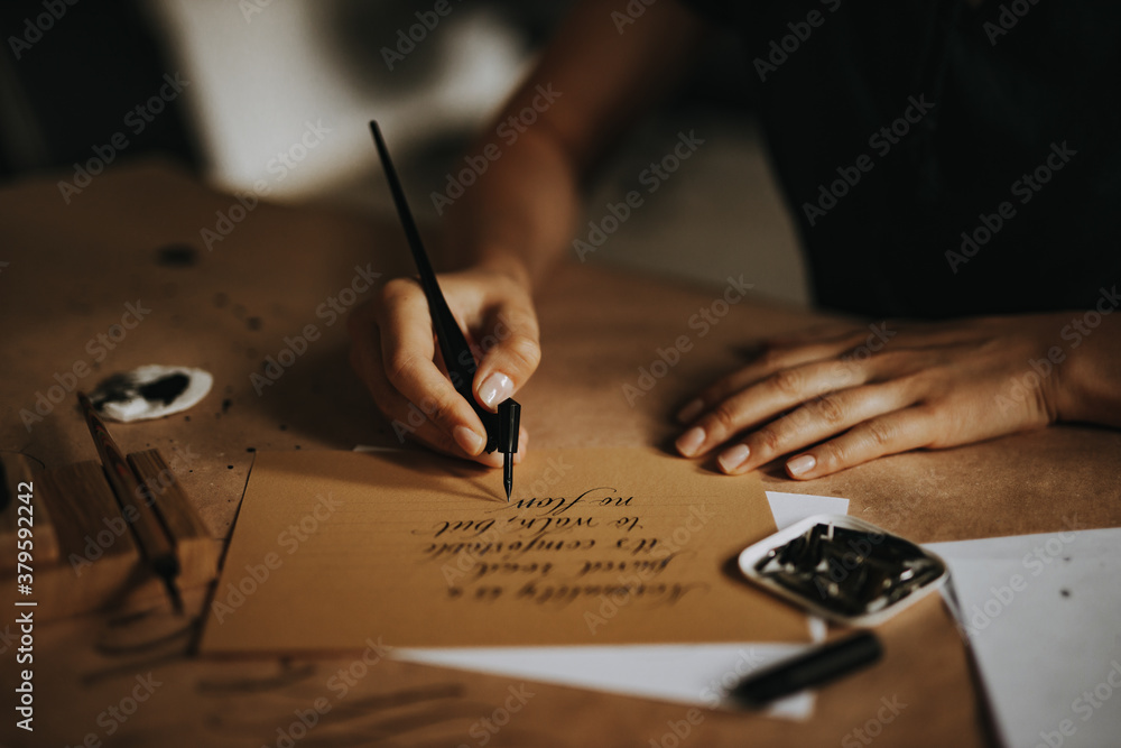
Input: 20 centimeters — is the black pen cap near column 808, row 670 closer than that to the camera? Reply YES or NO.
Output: NO
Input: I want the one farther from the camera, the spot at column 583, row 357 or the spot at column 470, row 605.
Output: the spot at column 583, row 357
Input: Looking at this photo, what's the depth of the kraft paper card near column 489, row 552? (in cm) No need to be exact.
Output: 37 centimeters
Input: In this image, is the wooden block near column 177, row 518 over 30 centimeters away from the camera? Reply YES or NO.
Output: YES
